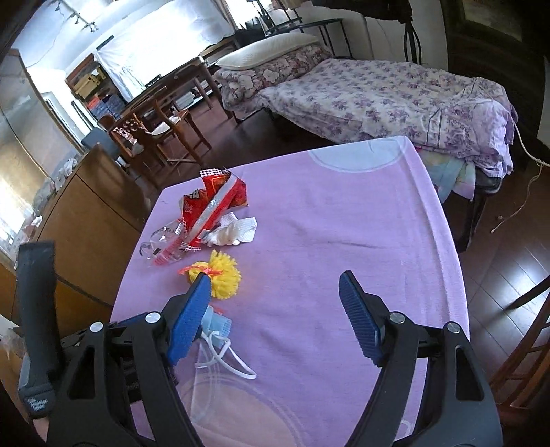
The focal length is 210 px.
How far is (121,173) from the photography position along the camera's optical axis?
1227 millimetres

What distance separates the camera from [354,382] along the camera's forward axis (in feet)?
0.400

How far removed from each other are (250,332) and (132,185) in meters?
1.618

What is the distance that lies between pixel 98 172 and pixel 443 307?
1468 mm

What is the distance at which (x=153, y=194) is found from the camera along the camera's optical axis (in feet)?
5.155

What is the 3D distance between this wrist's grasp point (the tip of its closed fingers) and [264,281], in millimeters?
84

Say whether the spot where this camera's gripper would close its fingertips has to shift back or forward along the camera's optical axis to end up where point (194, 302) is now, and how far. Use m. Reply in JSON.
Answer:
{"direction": "back", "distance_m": 0.042}

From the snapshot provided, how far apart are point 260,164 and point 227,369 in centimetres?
28.8

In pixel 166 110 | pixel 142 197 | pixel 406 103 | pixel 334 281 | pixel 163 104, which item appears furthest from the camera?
pixel 166 110

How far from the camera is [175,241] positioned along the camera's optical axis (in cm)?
24.3

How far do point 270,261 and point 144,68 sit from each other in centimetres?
345.4

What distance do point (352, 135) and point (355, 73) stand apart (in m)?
0.633

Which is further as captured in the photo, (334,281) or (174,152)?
(174,152)

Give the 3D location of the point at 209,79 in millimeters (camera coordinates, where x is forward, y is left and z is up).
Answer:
(1590, 618, 1325)

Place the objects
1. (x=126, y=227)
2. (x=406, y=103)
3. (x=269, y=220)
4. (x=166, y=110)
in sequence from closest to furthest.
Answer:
(x=269, y=220)
(x=406, y=103)
(x=126, y=227)
(x=166, y=110)

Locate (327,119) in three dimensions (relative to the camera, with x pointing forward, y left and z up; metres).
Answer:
(0.712, -0.192, 0.380)

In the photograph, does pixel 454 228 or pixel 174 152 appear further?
pixel 174 152

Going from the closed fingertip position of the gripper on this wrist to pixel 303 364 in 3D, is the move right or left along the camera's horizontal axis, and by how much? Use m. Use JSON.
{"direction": "right", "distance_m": 0.022}

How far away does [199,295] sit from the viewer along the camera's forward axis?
0.093 metres

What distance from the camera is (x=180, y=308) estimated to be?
78 mm

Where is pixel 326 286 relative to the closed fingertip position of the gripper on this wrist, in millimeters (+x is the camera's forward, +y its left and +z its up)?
(53, -45, -23)

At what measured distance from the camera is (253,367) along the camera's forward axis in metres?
0.157

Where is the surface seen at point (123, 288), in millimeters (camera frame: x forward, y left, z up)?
(291, 272, -121)

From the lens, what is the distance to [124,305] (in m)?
0.265

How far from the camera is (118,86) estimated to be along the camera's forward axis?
6.478 feet

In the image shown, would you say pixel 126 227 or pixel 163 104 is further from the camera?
pixel 163 104

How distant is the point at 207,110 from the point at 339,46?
1.917 m
